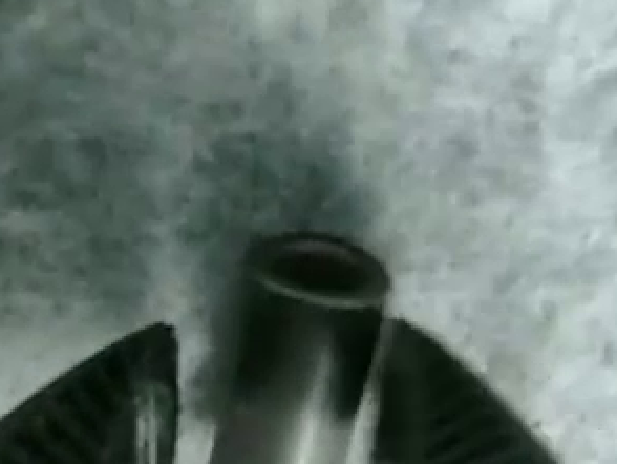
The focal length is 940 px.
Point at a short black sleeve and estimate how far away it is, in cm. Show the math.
Pixel: (296, 370)
Opposite edges: (233, 370), (364, 393)
Span in the image = √((364 − 233)² + (393 − 370)²) = 133 px
Real span ≈ 1.6 cm
Distance from the camera = focal length × real span / span in the image = 940 × 1.6 / 133 = 11.3 cm
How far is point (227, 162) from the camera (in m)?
0.122
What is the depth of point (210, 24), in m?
0.117
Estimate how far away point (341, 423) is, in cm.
11.4
